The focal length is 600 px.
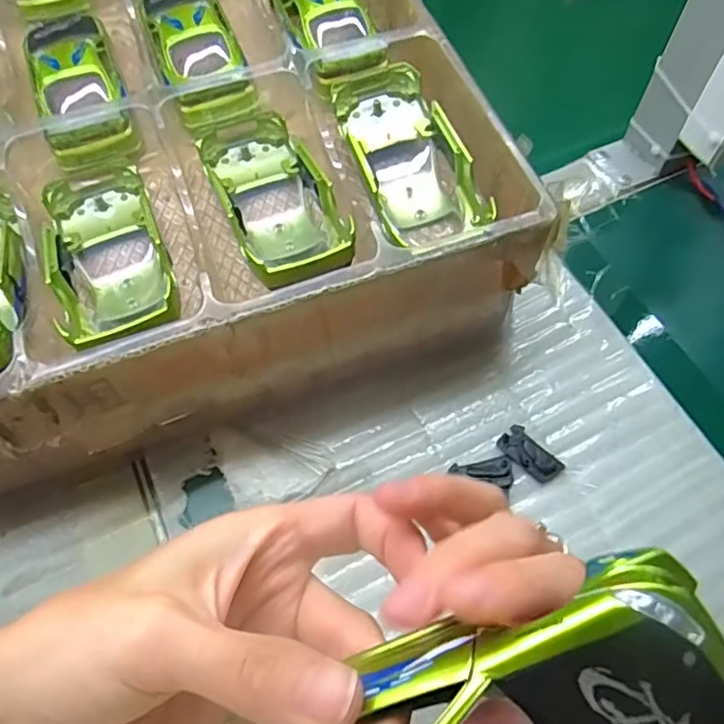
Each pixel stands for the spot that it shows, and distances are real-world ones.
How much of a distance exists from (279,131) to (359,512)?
25.1cm

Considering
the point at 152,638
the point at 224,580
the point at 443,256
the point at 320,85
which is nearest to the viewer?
the point at 152,638

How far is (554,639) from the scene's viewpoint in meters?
0.117

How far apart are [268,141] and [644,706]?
32.5 centimetres

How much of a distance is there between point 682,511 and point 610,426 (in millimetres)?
54

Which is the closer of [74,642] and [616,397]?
[74,642]

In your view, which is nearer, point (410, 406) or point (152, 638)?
point (152, 638)

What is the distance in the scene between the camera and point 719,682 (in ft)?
0.367

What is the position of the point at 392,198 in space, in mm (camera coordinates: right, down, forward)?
(17, -92, 337)

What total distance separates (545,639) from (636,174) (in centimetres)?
38.2

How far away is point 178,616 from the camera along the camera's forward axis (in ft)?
0.462

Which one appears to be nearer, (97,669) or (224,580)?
(97,669)

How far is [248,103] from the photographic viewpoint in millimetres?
359

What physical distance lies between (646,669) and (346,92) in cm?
32.4

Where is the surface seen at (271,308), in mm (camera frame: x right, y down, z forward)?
(-39, -23, 257)

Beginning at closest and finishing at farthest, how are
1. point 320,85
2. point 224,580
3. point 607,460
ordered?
1. point 224,580
2. point 607,460
3. point 320,85

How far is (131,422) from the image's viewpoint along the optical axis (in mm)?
275

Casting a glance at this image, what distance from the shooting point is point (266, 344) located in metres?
0.271

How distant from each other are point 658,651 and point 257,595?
0.104 m

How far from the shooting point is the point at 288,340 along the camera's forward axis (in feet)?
0.901

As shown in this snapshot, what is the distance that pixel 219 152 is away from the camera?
1.136 ft

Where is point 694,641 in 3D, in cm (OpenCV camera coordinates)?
(6.2, 5.3, 11.3)

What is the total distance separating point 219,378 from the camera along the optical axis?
11.07 inches
